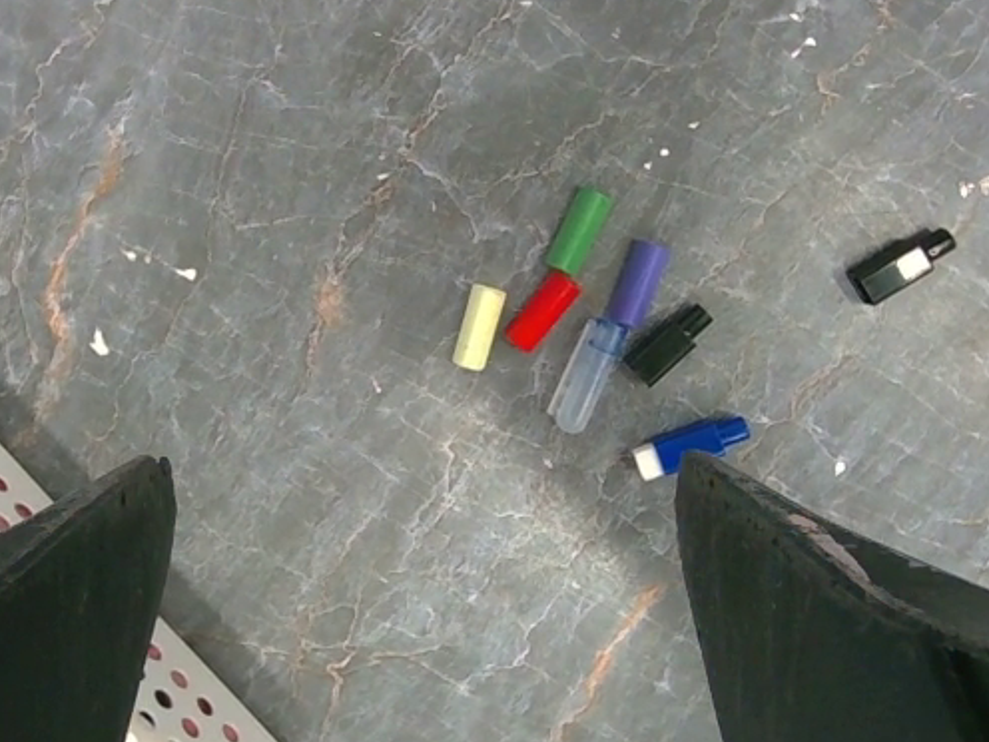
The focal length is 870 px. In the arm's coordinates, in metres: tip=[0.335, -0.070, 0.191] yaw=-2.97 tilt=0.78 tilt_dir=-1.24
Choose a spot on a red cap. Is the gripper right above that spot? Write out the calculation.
Red cap: pixel (551, 300)
Where the gripper would land: (498, 358)
Gap right in the picture ≈ 0.019 m
Gap up in the picture ≈ 0.022 m
Picture right, in the arm's axes = (cos(yaw), sin(yaw)) = (cos(-2.97), sin(-2.97)) = (-0.985, -0.171)
Picture up, in the arm's axes = (-sin(yaw), cos(yaw)) = (0.171, -0.985)
Move = gap right × picture right + gap up × picture up = 0.019 × (-0.985, -0.171) + 0.022 × (0.171, -0.985) = (-0.015, -0.025) m
New position = tip + move = (0.335, -0.070) + (-0.015, -0.025) = (0.320, -0.095) m
Length of the move = √((-0.015)² + (-0.025)²) = 0.029 m
Lined up (within 0.02 m)? 0.029 ≥ 0.02, so no
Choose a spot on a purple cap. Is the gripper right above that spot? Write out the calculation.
Purple cap: pixel (645, 262)
Where the gripper would land: (498, 358)
Gap right in the picture ≈ 0.052 m
Gap up in the picture ≈ 0.036 m
Picture right, in the arm's axes = (cos(yaw), sin(yaw)) = (cos(-2.97), sin(-2.97)) = (-0.985, -0.171)
Picture up, in the arm's axes = (-sin(yaw), cos(yaw)) = (0.171, -0.985)
Move = gap right × picture right + gap up × picture up = 0.052 × (-0.985, -0.171) + 0.036 × (0.171, -0.985) = (-0.045, -0.044) m
New position = tip + move = (0.335, -0.070) + (-0.045, -0.044) = (0.290, -0.114) m
Length of the move = √((-0.045)² + (-0.044)²) = 0.063 m
Lined up (within 0.02 m)? 0.063 ≥ 0.02, so no
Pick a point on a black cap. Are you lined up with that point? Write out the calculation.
Black cap: pixel (662, 346)
Where the gripper would land: (498, 358)
Gap right in the picture ≈ 0.059 m
Gap up in the picture ≈ 0.006 m
Picture right, in the arm's axes = (cos(yaw), sin(yaw)) = (cos(-2.97), sin(-2.97)) = (-0.985, -0.171)
Picture up, in the arm's axes = (-sin(yaw), cos(yaw)) = (0.171, -0.985)
Move = gap right × picture right + gap up × picture up = 0.059 × (-0.985, -0.171) + 0.006 × (0.171, -0.985) = (-0.057, -0.016) m
New position = tip + move = (0.335, -0.070) + (-0.057, -0.016) = (0.278, -0.086) m
Length of the move = √((-0.057)² + (-0.016)²) = 0.059 m
Lined up (within 0.02 m)? 0.059 ≥ 0.02, so no
